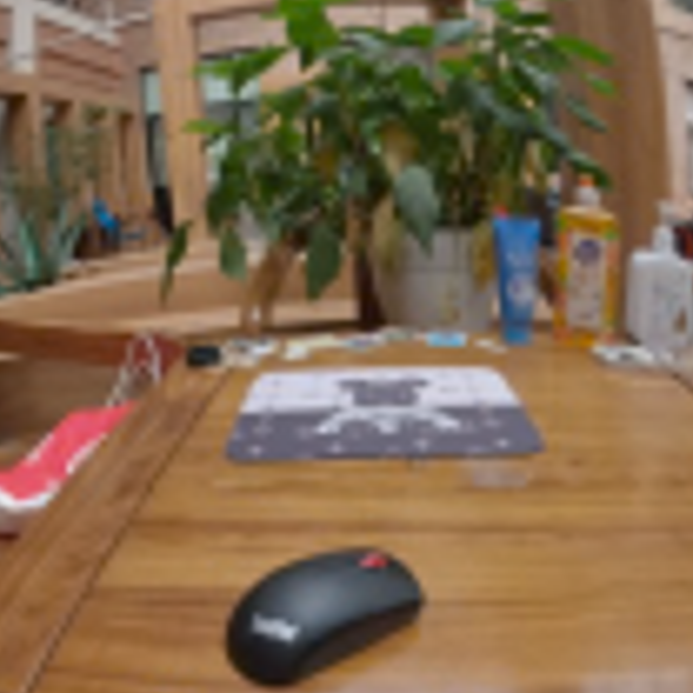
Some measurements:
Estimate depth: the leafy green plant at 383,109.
42.5 inches.
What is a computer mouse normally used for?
Moving a cursor and clicking
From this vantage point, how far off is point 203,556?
12.6 inches.
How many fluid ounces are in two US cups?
Two US cups hold 16 US fluid ounces.
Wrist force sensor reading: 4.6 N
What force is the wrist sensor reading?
4.6 N
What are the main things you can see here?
Table, mouse, mat, potted plant, tube, bottles
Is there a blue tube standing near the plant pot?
Yes, a blue tube stands beside the pot.
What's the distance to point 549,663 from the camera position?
8.9 inches.
